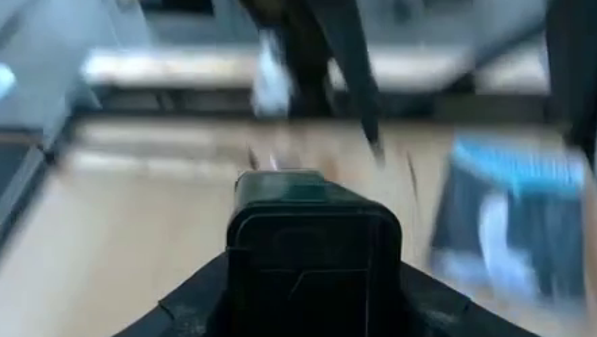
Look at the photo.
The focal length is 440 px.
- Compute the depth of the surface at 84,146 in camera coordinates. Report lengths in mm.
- 634mm
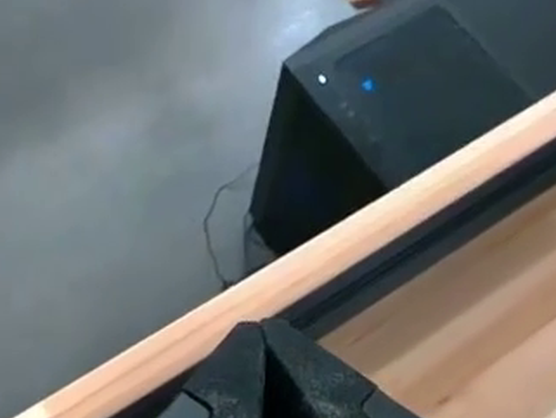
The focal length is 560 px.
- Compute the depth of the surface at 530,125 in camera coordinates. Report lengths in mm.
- 324mm
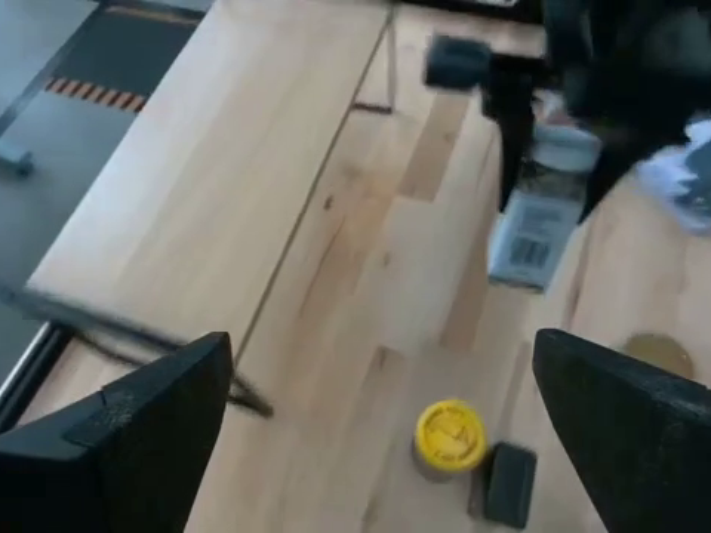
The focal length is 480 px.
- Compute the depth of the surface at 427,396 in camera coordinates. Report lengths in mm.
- 460mm
